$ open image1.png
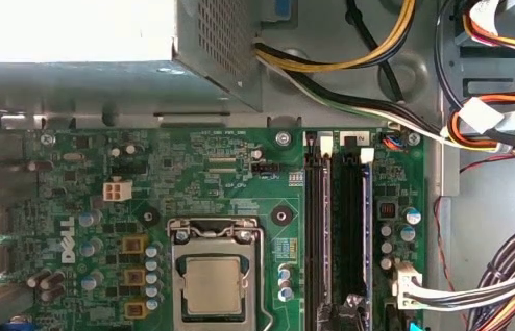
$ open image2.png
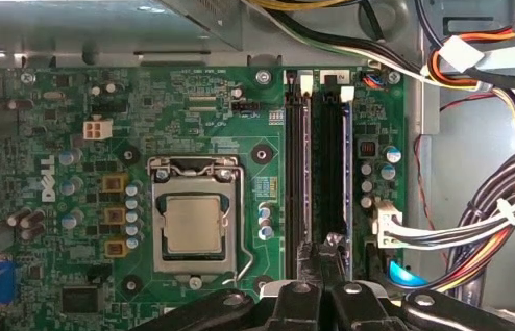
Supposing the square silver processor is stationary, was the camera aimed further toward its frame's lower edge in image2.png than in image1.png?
yes

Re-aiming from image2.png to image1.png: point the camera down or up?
up

